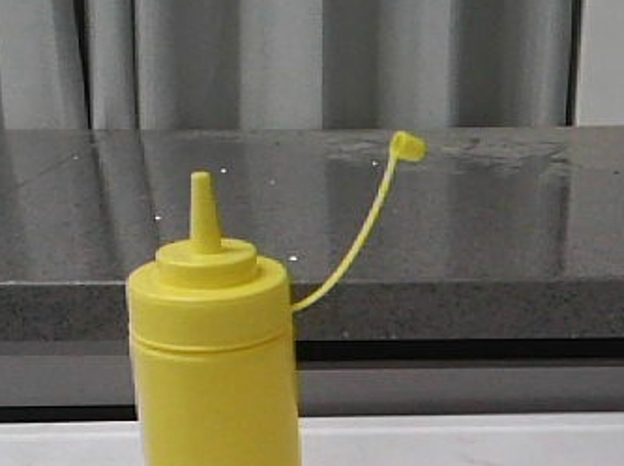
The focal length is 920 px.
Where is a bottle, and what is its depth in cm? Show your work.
Pixel: (210, 311)
Opposite edges: (141, 424), (296, 413)
Size in the image = sqrt((296 - 141)^2 + (424 - 413)^2) = 155 px
Actual size ≈ 6.0 cm
Depth = focal length * actual size / size in the image = 920 * 6.0 / 155 = 35.6 cm
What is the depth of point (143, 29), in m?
1.092
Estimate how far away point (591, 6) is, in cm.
109.5
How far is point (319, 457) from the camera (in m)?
0.554
